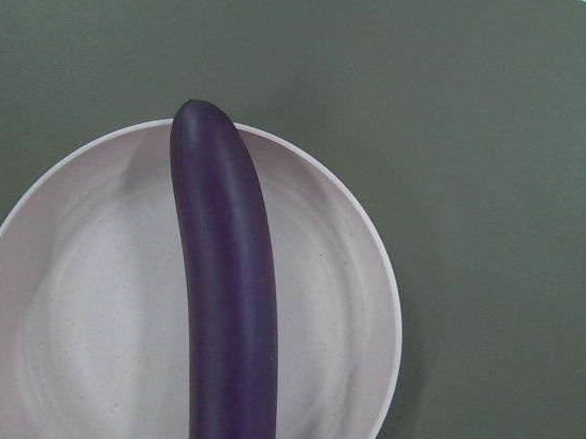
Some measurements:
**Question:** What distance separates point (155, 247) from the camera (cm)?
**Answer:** 25.7 centimetres.

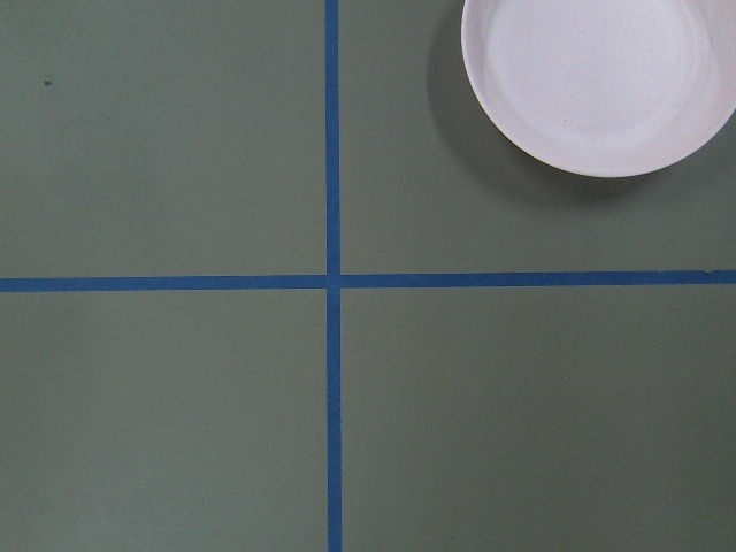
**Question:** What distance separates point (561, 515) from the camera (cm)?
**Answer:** 38.2 centimetres.

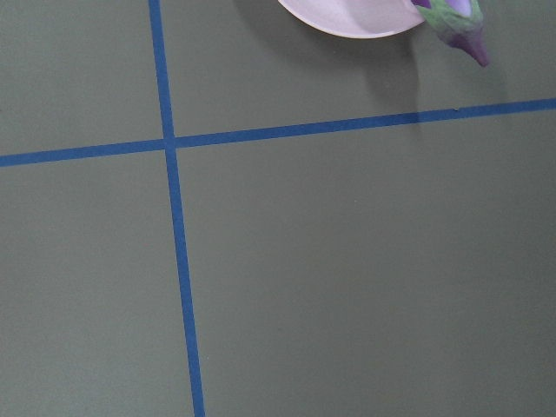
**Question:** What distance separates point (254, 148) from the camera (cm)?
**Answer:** 37.7 centimetres.

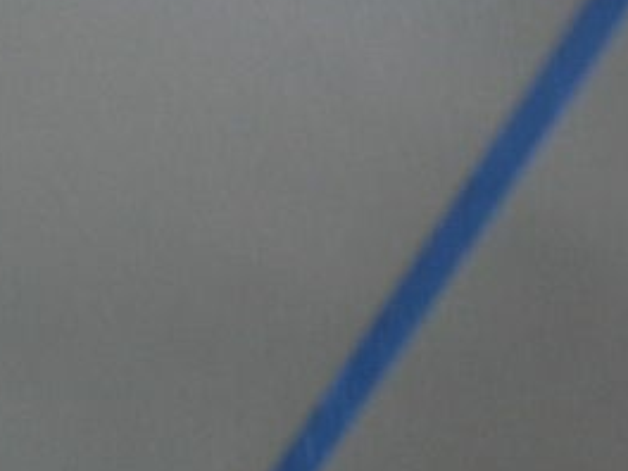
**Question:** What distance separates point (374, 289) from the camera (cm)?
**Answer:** 26.4 centimetres.

